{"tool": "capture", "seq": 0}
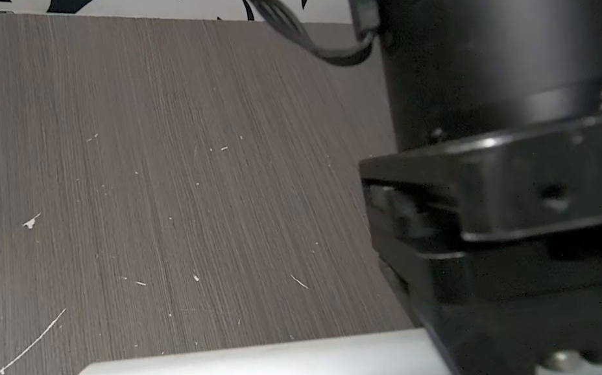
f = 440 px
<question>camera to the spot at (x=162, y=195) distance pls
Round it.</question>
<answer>Roughly 48 centimeters from the viewpoint.</answer>
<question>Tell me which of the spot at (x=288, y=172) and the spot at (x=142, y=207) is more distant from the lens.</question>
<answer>The spot at (x=288, y=172) is the farther one.</answer>
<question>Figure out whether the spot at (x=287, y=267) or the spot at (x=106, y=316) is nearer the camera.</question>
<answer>That would be the spot at (x=106, y=316).</answer>
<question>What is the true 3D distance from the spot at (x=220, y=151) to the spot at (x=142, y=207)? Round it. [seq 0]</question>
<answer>Roughly 13 centimeters.</answer>
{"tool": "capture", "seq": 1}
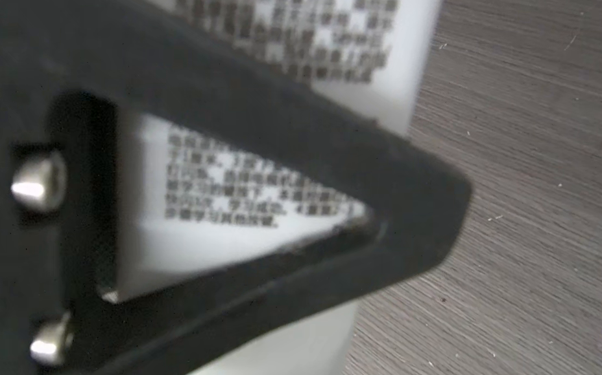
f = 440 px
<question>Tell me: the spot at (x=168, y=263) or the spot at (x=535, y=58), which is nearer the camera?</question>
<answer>Should be the spot at (x=168, y=263).</answer>
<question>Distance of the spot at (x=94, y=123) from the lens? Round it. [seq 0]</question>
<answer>The depth is 50 centimeters.</answer>
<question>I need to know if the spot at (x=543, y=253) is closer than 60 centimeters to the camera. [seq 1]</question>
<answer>yes</answer>
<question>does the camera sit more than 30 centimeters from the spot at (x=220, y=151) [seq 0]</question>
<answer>yes</answer>
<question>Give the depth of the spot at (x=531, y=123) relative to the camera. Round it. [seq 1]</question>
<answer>Close to 35 centimeters.</answer>
